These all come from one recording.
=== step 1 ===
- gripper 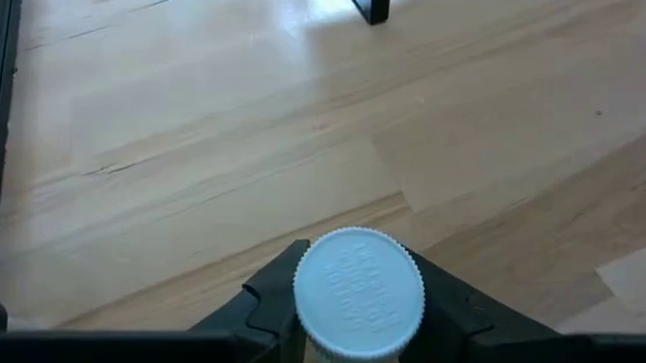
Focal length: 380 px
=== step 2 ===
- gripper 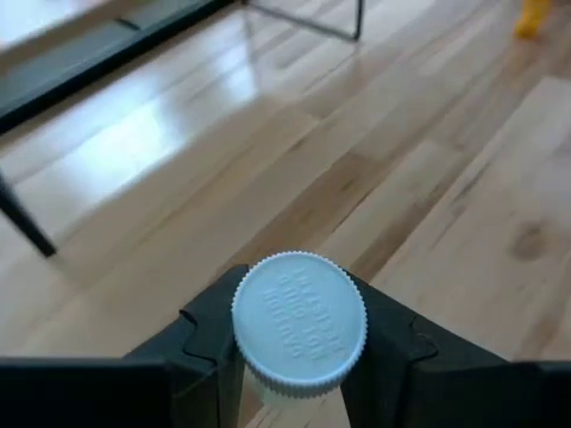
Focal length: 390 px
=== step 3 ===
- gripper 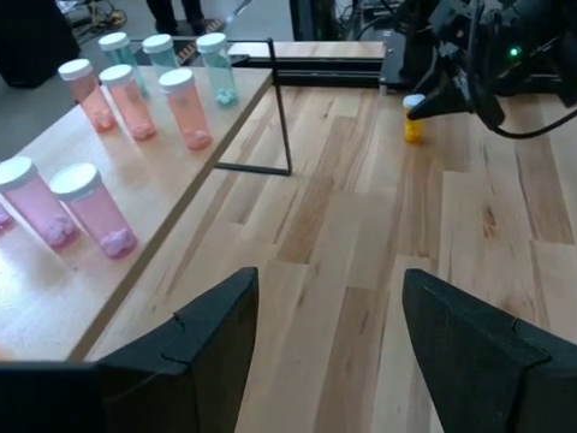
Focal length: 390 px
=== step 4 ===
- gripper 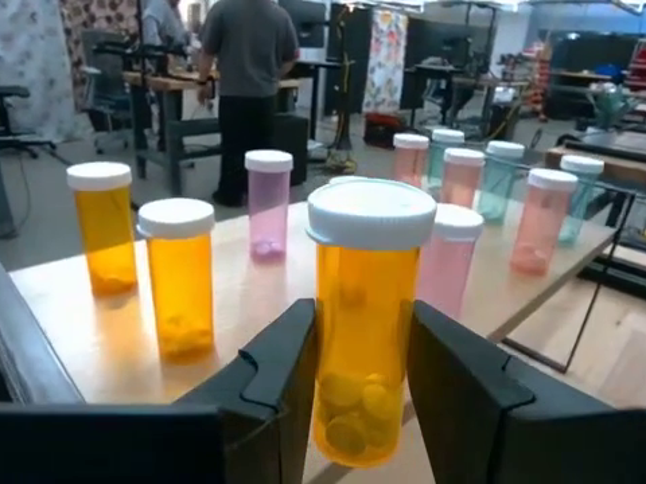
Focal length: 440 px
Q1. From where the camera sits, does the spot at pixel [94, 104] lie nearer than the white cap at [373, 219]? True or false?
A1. False

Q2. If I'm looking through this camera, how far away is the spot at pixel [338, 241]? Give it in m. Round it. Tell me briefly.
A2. Estimated at 0.09 metres.

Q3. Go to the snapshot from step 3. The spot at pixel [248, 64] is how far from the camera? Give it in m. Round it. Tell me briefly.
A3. Close to 0.75 metres.

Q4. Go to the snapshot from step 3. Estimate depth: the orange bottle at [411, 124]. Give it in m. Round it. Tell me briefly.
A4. 0.52 metres or so.

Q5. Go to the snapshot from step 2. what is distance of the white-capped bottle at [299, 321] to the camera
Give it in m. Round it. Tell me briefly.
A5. It's about 0.07 metres away.

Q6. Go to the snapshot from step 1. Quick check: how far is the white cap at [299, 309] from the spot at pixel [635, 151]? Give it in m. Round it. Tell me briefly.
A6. Close to 0.16 metres.

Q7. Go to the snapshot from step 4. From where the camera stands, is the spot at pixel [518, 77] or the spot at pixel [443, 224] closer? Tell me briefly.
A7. The spot at pixel [443, 224] is closest.

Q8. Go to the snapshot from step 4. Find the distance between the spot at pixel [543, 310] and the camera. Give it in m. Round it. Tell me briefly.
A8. Around 0.51 metres.

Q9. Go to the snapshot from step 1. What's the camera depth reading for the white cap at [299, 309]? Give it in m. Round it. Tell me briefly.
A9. Estimated at 0.07 metres.

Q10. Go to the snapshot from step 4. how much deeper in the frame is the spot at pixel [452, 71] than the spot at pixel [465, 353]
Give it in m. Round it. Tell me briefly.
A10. My estimate is 5.31 metres.

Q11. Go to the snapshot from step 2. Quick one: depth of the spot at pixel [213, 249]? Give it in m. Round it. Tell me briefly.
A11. It's about 0.28 metres away.

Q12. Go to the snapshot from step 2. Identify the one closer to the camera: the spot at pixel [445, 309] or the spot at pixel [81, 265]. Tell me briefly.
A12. Closer: the spot at pixel [445, 309]

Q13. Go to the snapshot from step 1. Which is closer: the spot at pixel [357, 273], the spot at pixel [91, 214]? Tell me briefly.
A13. Should be the spot at pixel [357, 273].

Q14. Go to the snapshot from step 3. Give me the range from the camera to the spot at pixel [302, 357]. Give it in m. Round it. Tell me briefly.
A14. The depth is 0.34 metres.

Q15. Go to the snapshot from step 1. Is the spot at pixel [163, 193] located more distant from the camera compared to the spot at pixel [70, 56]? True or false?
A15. False

